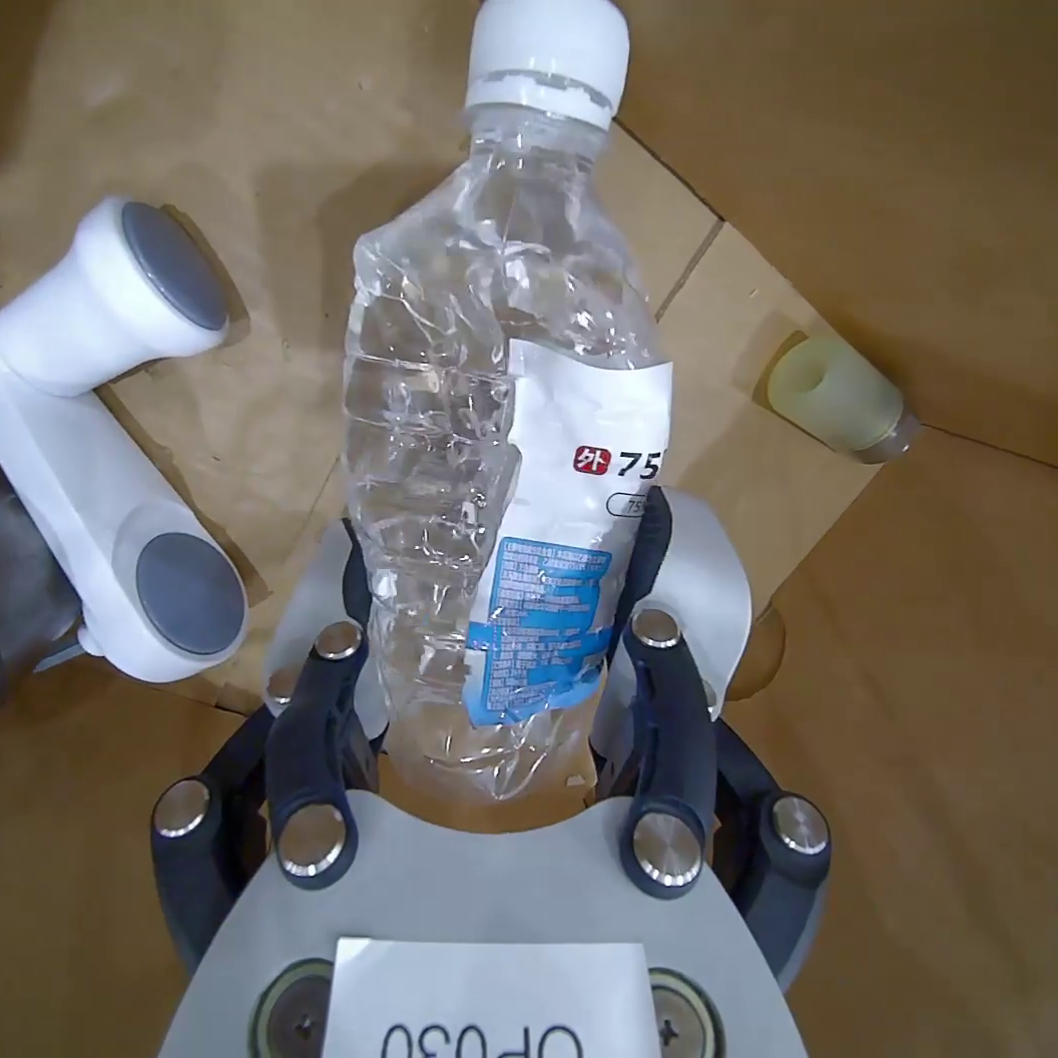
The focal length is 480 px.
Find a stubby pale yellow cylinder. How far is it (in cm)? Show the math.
Location: (839, 396)
Endpoints: (812, 437), (874, 366)
Span in pixels = sqrt((874 - 812)**2 + (437 - 366)**2) = 94 px
True span ~ 2.7 cm
Depth = focal length * true span / span in pixels = 480 * 2.7 / 94 = 13.8 cm
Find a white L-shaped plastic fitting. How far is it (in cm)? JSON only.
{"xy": [94, 421], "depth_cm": 11.1}
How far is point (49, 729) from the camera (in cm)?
13.4
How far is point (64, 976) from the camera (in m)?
0.097
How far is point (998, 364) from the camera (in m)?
0.103
